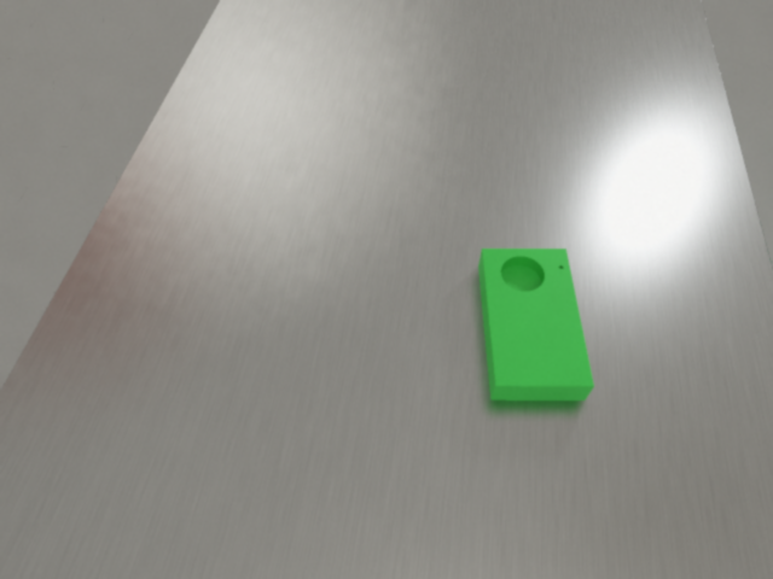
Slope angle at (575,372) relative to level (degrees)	0
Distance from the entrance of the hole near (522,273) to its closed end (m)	0.013
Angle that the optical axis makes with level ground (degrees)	56
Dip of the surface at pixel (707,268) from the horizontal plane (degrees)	0
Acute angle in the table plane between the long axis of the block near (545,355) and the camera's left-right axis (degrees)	89
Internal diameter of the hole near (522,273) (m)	0.037
